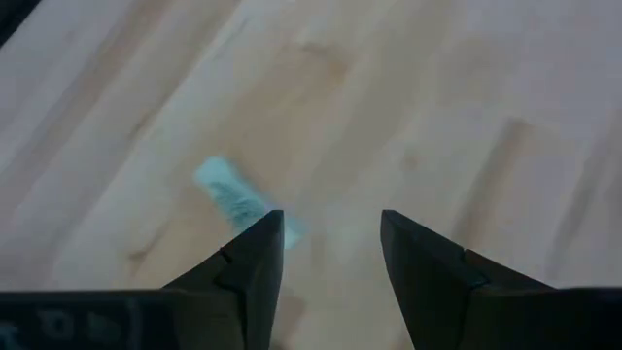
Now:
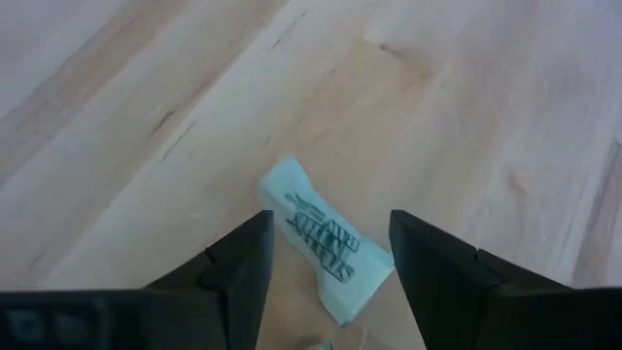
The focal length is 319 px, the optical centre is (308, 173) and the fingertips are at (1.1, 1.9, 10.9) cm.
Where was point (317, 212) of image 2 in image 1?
[237, 194]
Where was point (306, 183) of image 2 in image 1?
[230, 173]
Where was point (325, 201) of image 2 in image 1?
[246, 186]
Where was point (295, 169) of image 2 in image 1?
[220, 164]
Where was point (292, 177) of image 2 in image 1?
[217, 170]
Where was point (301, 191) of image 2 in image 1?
[225, 180]
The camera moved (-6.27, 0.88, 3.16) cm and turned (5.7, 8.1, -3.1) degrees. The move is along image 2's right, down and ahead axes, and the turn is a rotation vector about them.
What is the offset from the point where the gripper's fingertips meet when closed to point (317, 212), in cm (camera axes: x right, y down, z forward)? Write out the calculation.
Match in image 1: (237, 194)
Lens distortion: small
Without the rotation = (237, 194) rotated by (-5.7, -8.1, 3.1) degrees = (185, 222)
Disparity in x = 185 - 317 = -132 px
Pixels from centre = 185 - 308 = -123 px
Depth = (focal length × move right - pixels from centre × move ahead) / disparity = (319 × (-6.27) - (-123) × 3.16) / (-132) = (-2000.13 - (-388.68)) / (-132) = -1611.45 / (-132) = 12.2 cm
Right of the camera = (x - centre x) × depth / focal length = (317 - 308) × 12.2 / 319 = 0.3 cm
Down from the camera = (y - centre y) × depth / focal length = (212 - 173) × 12.2 / 319 = 1.5 cm
Offset = (right, down, depth) - fingertips = (0.3, 1.5, 12.2) - (1.1, 1.9, 10.9) = (-0.8, -0.4, 1.3) cm
Would closing now pinch that exact spot? maybe
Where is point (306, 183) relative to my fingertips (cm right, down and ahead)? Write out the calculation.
Match in image 1: (230, 173)
Lens distortion: small
Without the rotation = (230, 173) rotated by (-5.7, -8.1, 3.1) degrees = (179, 200)
Disparity in x = 179 - 306 = -127 px
Pixels from centre = 179 - 308 = -129 px
Depth = (focal length × move right - pixels from centre × move ahead) / disparity = (319 × (-6.27) - (-129) × 3.16) / (-127) = (-2000.13 - (-407.64)) / (-127) = -1592.49 / (-127) = 12.5 cm
Right of the camera = (x - centre x) × depth / focal length = (306 - 308) × 12.5 / 319 = -0.1 cm
Down from the camera = (y - centre y) × depth / focal length = (183 - 173) × 12.5 / 319 = 0.4 cm
Offset = (right, down, depth) - fingertips = (-0.1, 0.4, 12.5) - (1.1, 1.9, 10.9) = (-1.2, -1.5, 1.6) cm
Would closing now pinch that exact spot? no
